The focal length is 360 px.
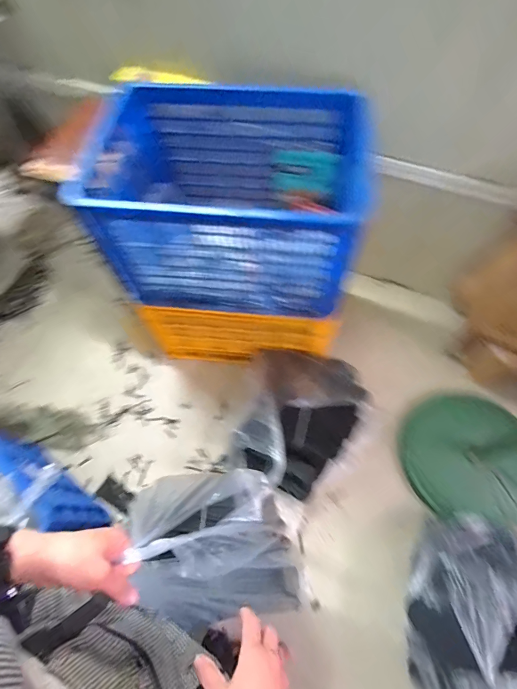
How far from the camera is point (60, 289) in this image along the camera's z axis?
1.48m

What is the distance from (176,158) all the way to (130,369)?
29.06 inches

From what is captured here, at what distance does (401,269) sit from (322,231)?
0.76m

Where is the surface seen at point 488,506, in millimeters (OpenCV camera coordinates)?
(646, 456, 1007)

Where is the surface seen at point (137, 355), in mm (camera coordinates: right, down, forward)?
(-459, 40, 1354)

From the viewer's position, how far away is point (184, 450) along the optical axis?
1.18 metres

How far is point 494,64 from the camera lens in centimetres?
82.5

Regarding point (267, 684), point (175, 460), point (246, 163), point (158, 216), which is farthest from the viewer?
point (175, 460)

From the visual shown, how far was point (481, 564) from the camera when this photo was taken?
821 millimetres

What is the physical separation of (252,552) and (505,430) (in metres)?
0.82

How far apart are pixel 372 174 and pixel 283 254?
19.33 inches

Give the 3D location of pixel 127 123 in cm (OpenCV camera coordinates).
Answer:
(-33.4, -56.3, 91.0)

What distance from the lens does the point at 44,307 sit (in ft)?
4.77

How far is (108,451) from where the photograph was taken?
119.2cm

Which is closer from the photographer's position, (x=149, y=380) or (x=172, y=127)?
(x=172, y=127)

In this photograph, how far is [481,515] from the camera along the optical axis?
39.75 inches

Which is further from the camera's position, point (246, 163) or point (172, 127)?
point (246, 163)

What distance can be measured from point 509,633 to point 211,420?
891 millimetres

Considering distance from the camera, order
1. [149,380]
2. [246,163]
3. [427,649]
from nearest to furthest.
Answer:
1. [427,649]
2. [246,163]
3. [149,380]

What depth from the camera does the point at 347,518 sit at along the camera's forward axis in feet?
3.47

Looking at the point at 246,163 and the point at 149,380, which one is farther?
the point at 149,380

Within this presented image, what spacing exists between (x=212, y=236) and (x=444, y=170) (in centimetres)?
73.6

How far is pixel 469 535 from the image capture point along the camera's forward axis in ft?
2.84
